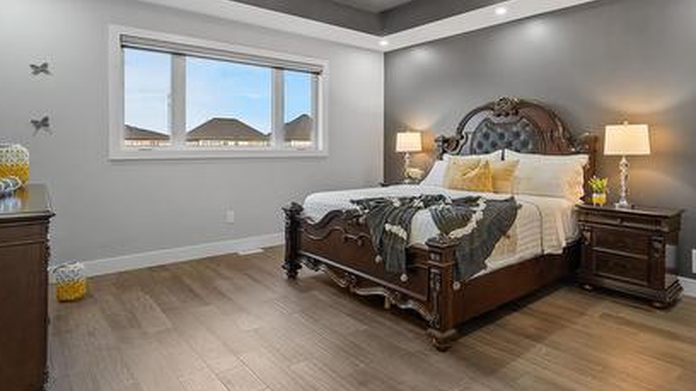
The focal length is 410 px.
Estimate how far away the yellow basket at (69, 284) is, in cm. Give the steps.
Endpoints: (69, 262), (69, 302)
True span ≈ 29.0 cm
Span in the image = 302 − 262 = 40 px
Distance from the camera = focal length × true span / span in the image = 410 × 29.0 / 40 = 297.2 cm
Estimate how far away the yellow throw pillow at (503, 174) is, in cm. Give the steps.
Endpoints: (505, 159), (505, 193)
True span ≈ 32.2 cm
Span in the image = 193 − 159 = 34 px
Distance from the camera = focal length × true span / span in the image = 410 × 32.2 / 34 = 388.3 cm
